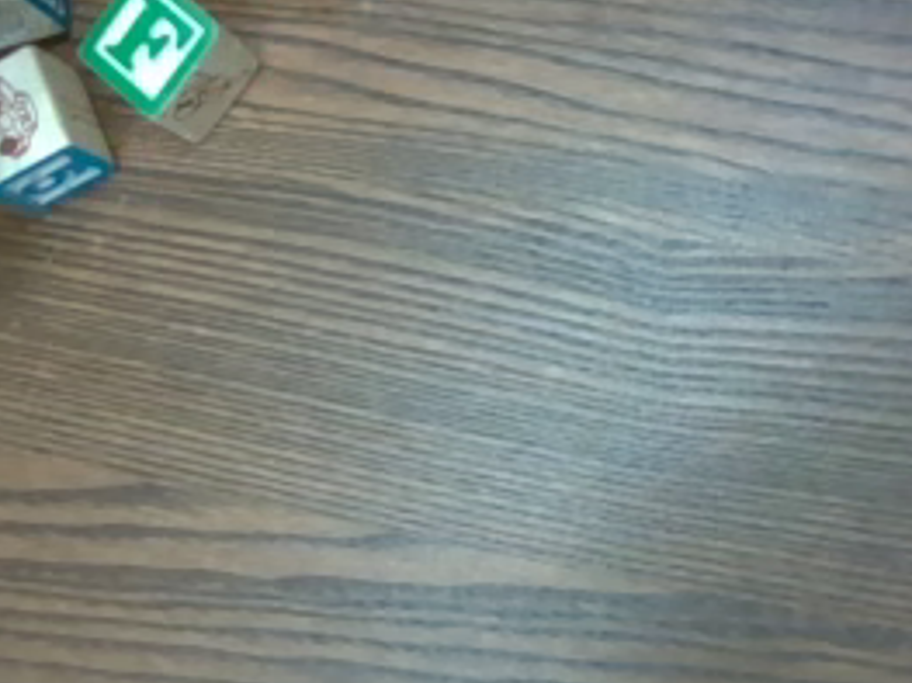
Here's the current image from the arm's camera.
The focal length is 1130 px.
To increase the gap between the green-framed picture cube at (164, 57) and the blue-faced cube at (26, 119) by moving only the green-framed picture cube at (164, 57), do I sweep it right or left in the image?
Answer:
right
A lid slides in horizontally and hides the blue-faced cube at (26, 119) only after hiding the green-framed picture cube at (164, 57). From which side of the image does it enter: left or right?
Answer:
right
